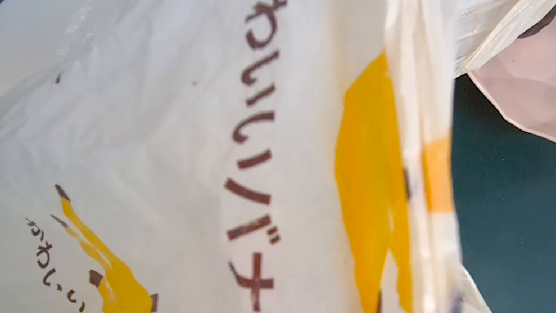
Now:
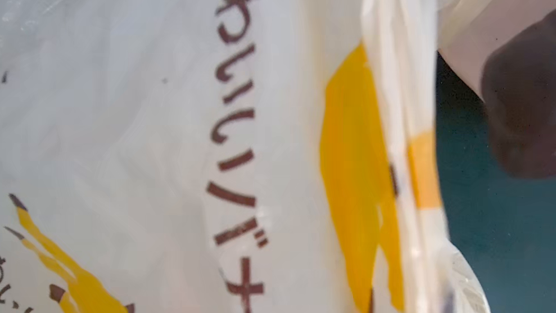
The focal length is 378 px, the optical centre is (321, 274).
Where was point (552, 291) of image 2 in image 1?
out of view
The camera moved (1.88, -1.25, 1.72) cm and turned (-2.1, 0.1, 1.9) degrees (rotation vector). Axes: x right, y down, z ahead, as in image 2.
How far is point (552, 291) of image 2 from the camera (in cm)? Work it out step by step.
In image 1: out of view, so can't triangulate
Depth by eye ≈ 31.3 cm
